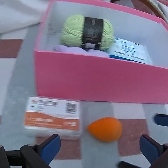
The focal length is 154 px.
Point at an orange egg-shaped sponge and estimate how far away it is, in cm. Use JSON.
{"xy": [105, 129], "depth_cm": 23.5}
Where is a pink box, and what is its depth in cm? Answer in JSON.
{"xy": [107, 85], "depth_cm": 24.5}
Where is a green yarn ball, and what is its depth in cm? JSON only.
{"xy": [87, 31], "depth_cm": 29.3}
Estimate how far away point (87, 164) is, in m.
0.222
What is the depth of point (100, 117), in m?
0.272
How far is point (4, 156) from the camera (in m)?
0.075
